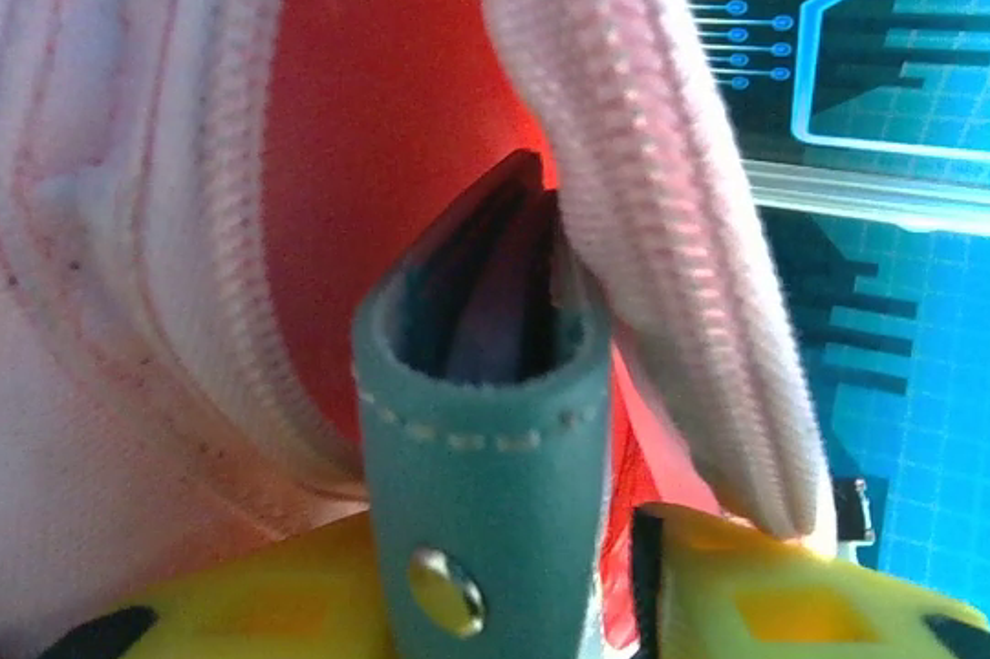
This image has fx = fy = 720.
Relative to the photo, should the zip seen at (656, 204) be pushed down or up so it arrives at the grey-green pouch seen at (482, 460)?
down
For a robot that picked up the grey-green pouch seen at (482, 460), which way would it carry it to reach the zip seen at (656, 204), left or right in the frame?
right
